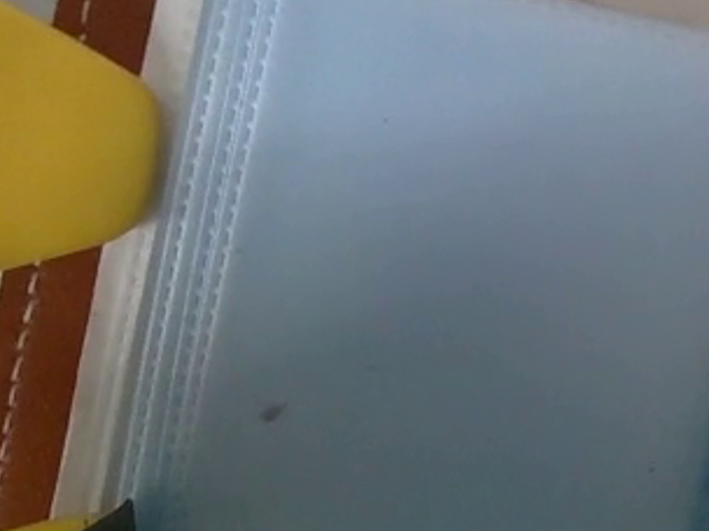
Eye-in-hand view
I'd like the distance from the camera to the spot at (635,26). Use a full sentence.
Answer:
Along the camera's viewing axis, the spot at (635,26) is 9.0 cm out.
What depth would a depth sensor at the camera report for the spot at (54,425)? Use a full sentence.
Answer:
The estimated depth of the spot at (54,425) from the camera is 10.9 cm.
What's the distance to the spot at (285,252) from the camera position? Use a full sentence.
Answer:
The spot at (285,252) is at a depth of 9.4 cm.
Distance from the spot at (635,26) to the spot at (54,425)? Use a full sentence.
Answer:
The segment joining the spot at (54,425) and the spot at (635,26) has a length of 7.7 cm.
how about the spot at (341,210), is it farther than 5.8 cm from the camera
Write 1 for yes and 0 for no.
Answer:
1
i need the depth for the spot at (474,362)
Use a full sentence.
Answer:
The depth at the spot at (474,362) is 9.4 cm.
the depth at the spot at (190,427)? Use a full sentence.
Answer:
Relative to the camera, the spot at (190,427) sits at a depth of 9.8 cm.
